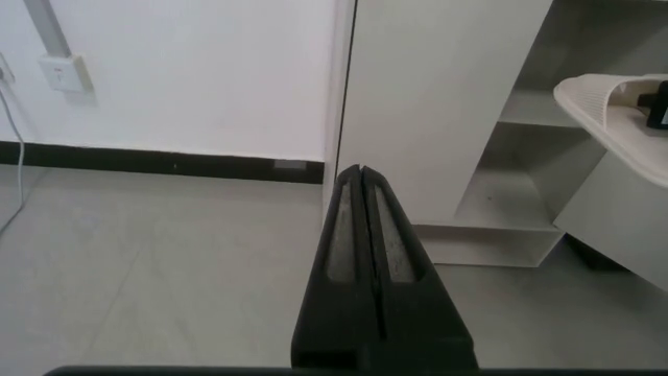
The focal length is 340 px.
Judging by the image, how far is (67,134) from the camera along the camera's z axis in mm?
843

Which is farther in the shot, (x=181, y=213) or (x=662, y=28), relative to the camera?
(x=181, y=213)

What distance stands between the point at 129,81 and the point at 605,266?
1.23m

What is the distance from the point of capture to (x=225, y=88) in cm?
78.5

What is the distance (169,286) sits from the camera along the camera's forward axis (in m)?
0.69

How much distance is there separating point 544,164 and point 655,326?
436mm

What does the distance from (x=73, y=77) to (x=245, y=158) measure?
40.6 cm

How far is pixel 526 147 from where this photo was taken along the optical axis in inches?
32.79

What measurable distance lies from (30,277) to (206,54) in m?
0.58

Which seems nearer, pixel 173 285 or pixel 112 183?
pixel 173 285

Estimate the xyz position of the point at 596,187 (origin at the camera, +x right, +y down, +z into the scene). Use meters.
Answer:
(0.499, -0.008, 0.634)

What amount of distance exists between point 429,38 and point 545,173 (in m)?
0.49

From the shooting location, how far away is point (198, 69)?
0.76 metres

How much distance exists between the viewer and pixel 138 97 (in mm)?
793

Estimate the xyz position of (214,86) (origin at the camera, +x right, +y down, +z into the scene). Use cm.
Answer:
(-27.2, -24.3, 78.3)

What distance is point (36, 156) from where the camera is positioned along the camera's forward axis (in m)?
0.87

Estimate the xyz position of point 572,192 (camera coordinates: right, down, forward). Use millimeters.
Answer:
(482, 2, 675)

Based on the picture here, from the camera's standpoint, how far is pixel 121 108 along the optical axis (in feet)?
2.65

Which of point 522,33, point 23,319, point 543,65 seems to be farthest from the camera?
point 543,65

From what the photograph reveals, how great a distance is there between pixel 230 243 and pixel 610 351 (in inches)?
33.19

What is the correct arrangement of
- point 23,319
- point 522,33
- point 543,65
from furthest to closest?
point 543,65
point 23,319
point 522,33

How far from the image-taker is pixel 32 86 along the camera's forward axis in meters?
0.77

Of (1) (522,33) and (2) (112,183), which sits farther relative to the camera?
(2) (112,183)
